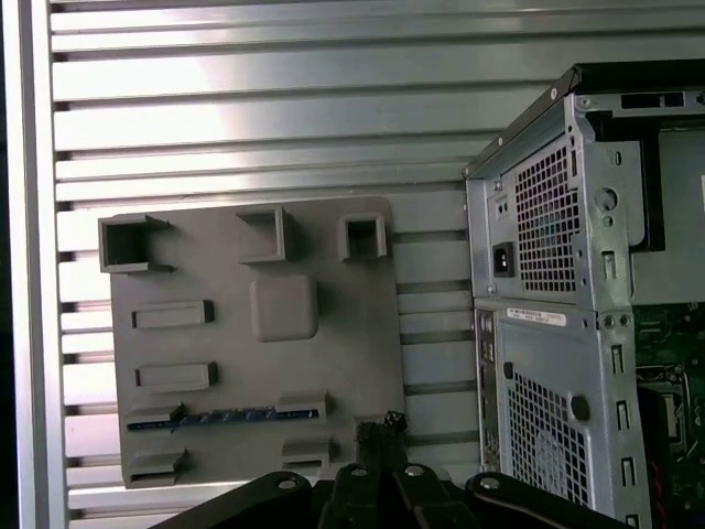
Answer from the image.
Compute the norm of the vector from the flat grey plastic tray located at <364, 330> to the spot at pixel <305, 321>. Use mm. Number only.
145

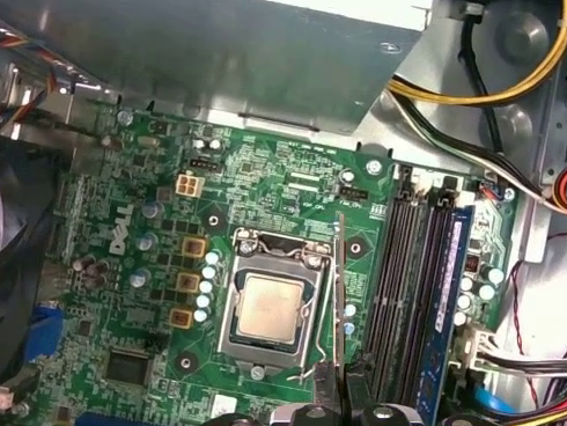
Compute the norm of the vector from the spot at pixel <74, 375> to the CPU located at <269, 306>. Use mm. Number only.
108

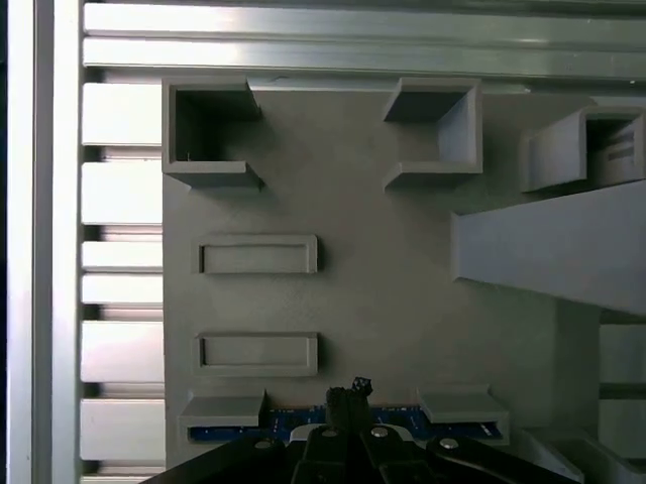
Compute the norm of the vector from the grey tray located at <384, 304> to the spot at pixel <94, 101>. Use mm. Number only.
176

